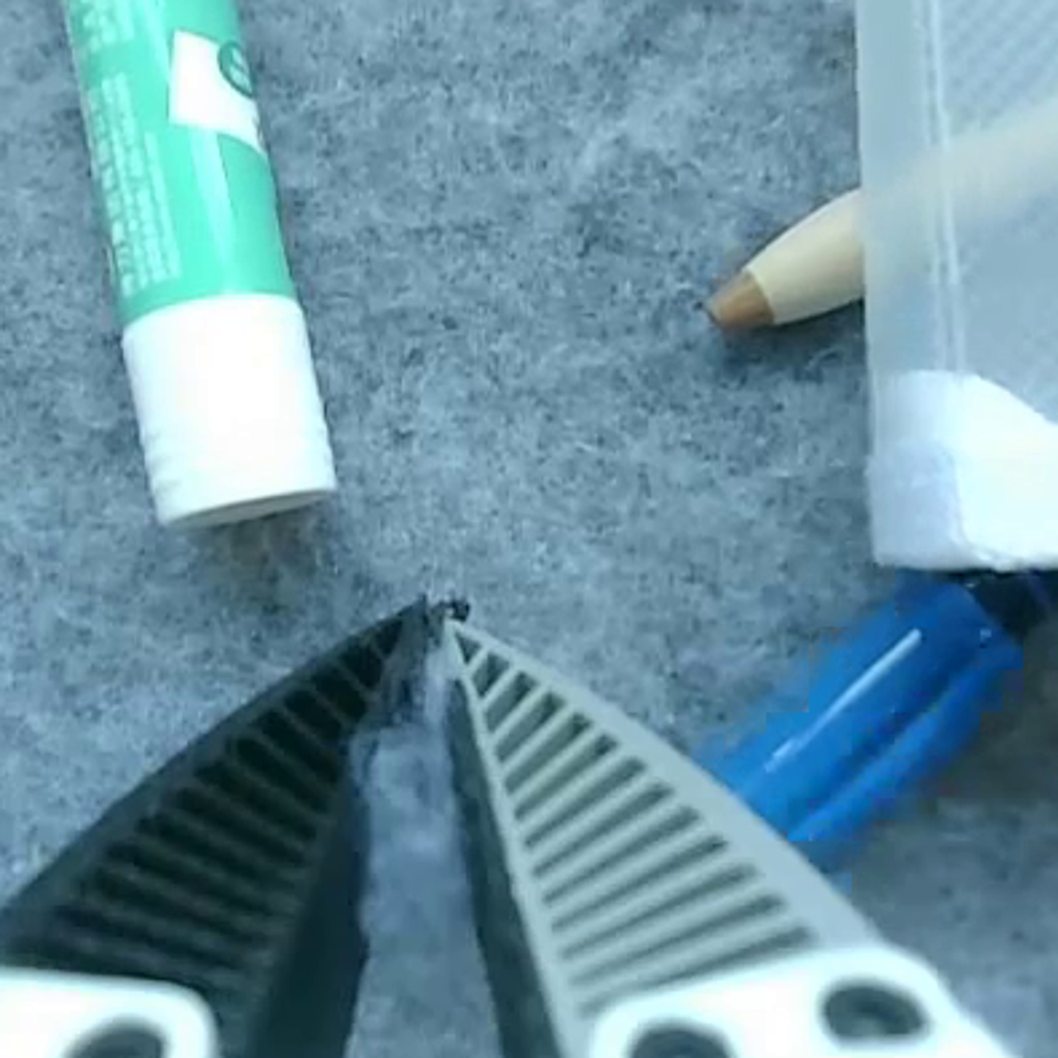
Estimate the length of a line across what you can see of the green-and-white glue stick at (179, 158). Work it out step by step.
Real span ≈ 1.8 cm
Edges: (95, 175), (261, 142)
Span in pixels = √((261 − 95)² + (175 − 142)²) = 169 px
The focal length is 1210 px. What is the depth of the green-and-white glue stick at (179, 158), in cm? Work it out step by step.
Distance = focal length × real span / span in pixels = 1210 × 1.8 / 169 = 12.9 cm
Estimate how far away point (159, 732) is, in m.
0.142
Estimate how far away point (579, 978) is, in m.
0.081
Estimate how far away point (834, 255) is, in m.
0.130
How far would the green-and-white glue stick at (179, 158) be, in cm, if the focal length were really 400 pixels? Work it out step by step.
Distance = focal length × real span / span in pixels = 400 × 1.8 / 169 = 4.3 cm
